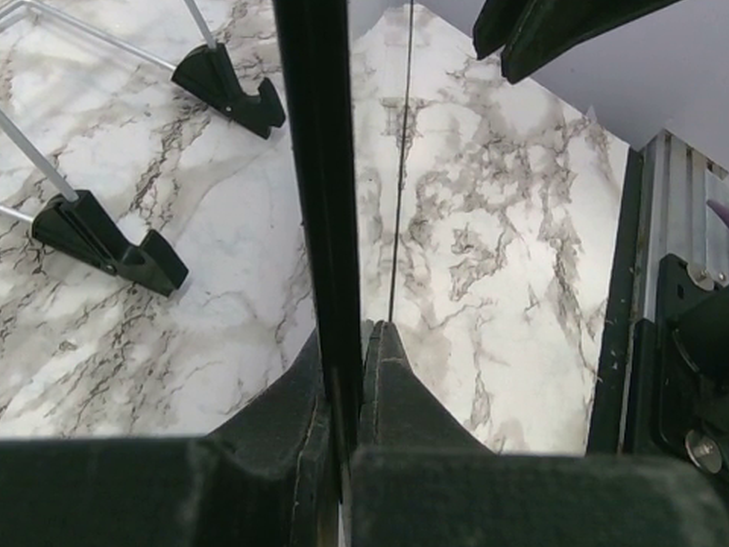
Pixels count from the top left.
depth at the spot at pixel (340,373): 9.1 cm
more distant of the spot at pixel (682,110) / the spot at pixel (269,243): the spot at pixel (682,110)
camera depth of the spot at pixel (599,259): 48.0 cm
the spot at pixel (728,119) compared to the spot at pixel (535,476), nearer: the spot at pixel (535,476)
camera range to the spot at pixel (81,12): 40.1 cm
line length the spot at pixel (682,110) to the spot at pixel (340,373): 67.0 cm
